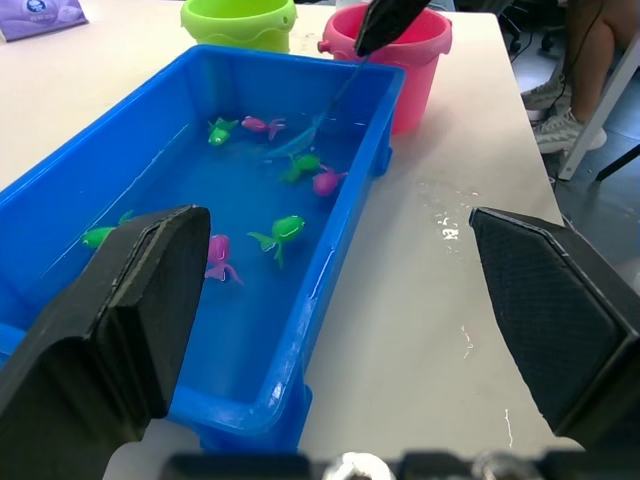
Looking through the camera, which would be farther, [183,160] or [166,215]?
[183,160]

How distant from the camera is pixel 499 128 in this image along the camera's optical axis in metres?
0.39

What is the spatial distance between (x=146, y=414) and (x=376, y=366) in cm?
16.8

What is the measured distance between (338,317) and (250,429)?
4.47 inches

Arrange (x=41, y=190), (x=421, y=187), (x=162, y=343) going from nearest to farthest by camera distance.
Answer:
(x=162, y=343) < (x=41, y=190) < (x=421, y=187)

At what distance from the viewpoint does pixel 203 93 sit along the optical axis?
35.6 centimetres

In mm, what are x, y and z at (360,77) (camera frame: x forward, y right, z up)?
(308, 33, 128)

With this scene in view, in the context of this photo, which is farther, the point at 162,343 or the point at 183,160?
the point at 183,160

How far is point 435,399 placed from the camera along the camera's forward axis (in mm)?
204

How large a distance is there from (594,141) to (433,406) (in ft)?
4.71

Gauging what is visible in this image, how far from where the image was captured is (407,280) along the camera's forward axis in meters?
0.26

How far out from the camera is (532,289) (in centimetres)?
7.4

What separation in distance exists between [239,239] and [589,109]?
4.458ft

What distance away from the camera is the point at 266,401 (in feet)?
0.45

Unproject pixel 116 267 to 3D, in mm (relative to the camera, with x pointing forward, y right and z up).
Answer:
(62, -32, -4)

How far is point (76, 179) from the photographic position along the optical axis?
256mm

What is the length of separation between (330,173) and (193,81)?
0.493ft

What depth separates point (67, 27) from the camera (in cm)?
61.0

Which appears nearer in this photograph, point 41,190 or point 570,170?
point 41,190

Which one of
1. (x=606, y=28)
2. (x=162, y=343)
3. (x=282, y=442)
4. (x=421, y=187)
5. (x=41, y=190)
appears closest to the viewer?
(x=162, y=343)

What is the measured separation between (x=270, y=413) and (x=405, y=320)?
0.13 metres

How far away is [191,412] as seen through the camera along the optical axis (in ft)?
0.44

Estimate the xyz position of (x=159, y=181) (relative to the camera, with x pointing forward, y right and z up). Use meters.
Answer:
(0.327, -0.133, 0.049)
